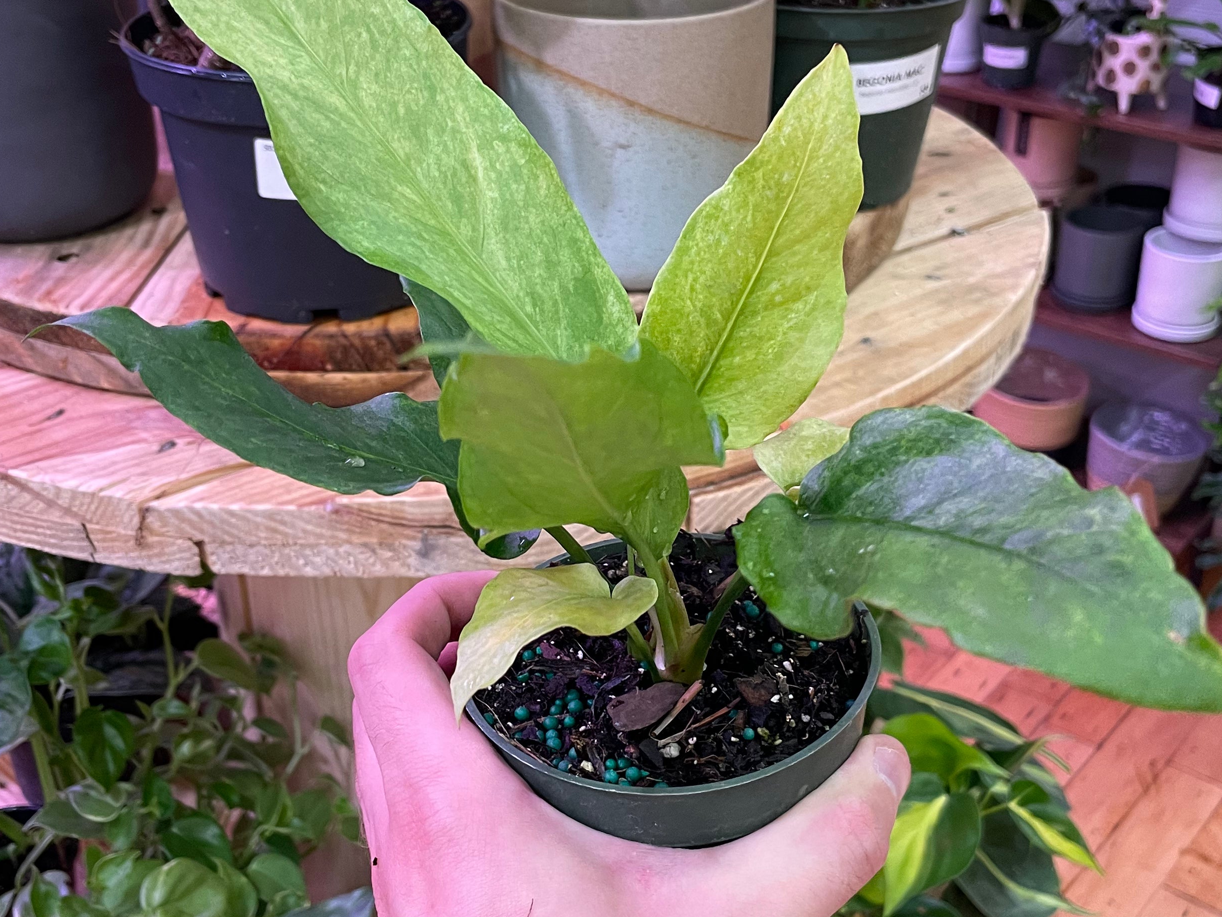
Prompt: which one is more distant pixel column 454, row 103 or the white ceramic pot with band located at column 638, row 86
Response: white ceramic pot with band located at column 638, row 86

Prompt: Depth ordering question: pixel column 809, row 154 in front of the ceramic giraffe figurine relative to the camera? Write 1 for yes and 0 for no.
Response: 1

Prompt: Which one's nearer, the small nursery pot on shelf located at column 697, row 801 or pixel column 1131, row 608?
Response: pixel column 1131, row 608

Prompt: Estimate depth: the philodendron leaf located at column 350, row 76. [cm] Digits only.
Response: 49.7

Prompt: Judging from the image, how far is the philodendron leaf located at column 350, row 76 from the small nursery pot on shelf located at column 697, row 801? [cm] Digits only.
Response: 22.3

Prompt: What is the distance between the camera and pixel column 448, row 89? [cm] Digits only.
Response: 50.6

